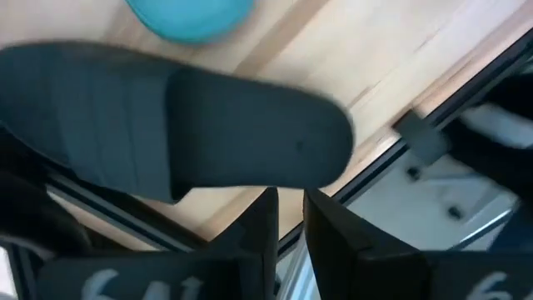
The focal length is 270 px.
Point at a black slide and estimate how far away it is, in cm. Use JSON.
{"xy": [156, 125], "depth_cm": 14.5}
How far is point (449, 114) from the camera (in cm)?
22.6
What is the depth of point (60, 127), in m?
0.15
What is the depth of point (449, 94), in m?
0.22
